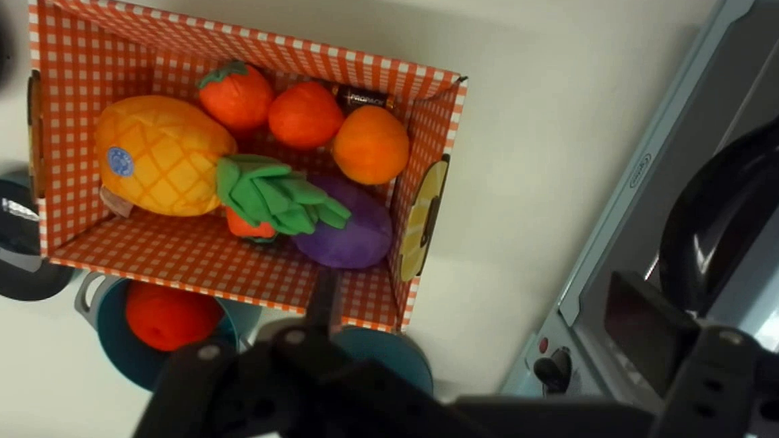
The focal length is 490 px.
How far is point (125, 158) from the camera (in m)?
0.33
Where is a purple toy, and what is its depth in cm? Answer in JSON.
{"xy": [354, 238], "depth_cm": 35.6}
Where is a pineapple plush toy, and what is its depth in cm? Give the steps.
Pixel: (162, 156)
Endpoints: (93, 134), (216, 170)
Span in the image = √((216 − 93)² + (170 − 134)²) = 128 px
Physical span ≈ 8.8 cm
Depth = focal length × physical span / span in the image = 490 × 8.8 / 128 = 33.7 cm
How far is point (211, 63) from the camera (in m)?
0.39
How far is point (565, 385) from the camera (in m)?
0.35
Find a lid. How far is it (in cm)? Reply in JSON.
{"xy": [11, 249], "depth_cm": 41.5}
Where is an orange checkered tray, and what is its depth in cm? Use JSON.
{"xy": [246, 39], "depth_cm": 29.7}
